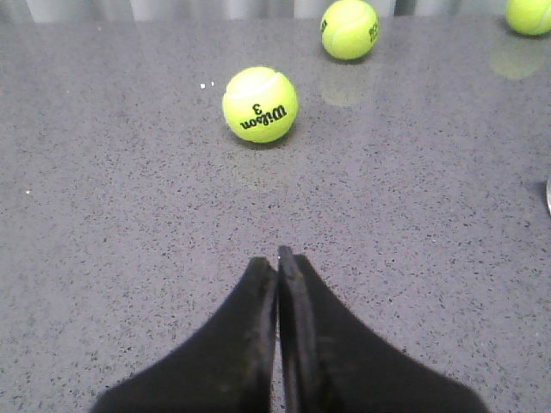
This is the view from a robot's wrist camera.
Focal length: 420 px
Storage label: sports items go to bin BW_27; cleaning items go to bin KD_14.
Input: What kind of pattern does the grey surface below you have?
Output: Fine dark and light speckles
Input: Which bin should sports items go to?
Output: Sports items should go to bin BW_27.
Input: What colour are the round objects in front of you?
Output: They are bright yellow-green.
Input: The spot at pixel 293,364 is how far from the camera, in cm? Number only.
Output: 8.4
Input: distance between the spot at pixel 387,24 and the spot at pixel 293,364, in cm? Number only.
Output: 58.6
Input: Calculate the distance from the Wilson ball near 258,105 to the spot at pixel 3,45. In cm, please. Number only.
Output: 43.9
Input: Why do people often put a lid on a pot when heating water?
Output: A lid keeps heat in, so the water boils sooner.
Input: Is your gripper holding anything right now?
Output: No, your gripper isn't holding anything.
